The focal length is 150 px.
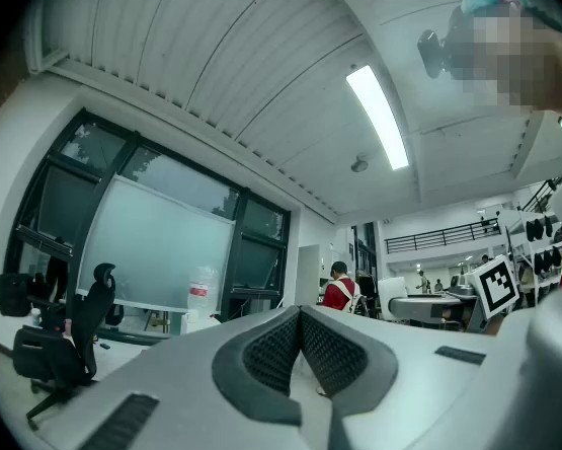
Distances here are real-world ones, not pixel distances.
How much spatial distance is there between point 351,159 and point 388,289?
7.016 feet

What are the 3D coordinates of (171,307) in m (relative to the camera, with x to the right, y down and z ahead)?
(-1.217, 0.881, 1.367)

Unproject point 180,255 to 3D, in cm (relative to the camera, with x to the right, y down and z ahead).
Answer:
(-115.0, 33.9, 157.9)

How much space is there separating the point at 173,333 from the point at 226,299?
0.768 m

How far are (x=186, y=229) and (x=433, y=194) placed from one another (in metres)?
3.857

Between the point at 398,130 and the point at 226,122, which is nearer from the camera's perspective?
the point at 398,130

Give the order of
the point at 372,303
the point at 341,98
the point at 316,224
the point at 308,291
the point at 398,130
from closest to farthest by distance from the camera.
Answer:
1. the point at 398,130
2. the point at 341,98
3. the point at 308,291
4. the point at 316,224
5. the point at 372,303

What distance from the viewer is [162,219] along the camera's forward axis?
1.513m

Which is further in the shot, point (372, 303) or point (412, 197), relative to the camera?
point (372, 303)

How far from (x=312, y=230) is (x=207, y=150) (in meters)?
2.085

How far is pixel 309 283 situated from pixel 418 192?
2.511 m

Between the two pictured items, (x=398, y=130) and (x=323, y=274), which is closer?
(x=398, y=130)

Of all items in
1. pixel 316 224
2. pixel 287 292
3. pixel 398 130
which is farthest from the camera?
pixel 316 224

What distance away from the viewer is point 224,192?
84.30 inches

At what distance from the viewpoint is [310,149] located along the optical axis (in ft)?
6.142

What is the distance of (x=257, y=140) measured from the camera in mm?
1842

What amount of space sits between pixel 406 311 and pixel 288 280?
7.517 feet

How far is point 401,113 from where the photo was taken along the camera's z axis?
3.429 feet

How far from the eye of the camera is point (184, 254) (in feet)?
5.300

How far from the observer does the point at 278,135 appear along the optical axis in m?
1.738

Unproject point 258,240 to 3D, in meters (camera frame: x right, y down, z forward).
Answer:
(-0.335, 0.233, 2.274)

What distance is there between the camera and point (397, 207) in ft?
8.191

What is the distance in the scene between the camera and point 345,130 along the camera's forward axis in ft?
5.000
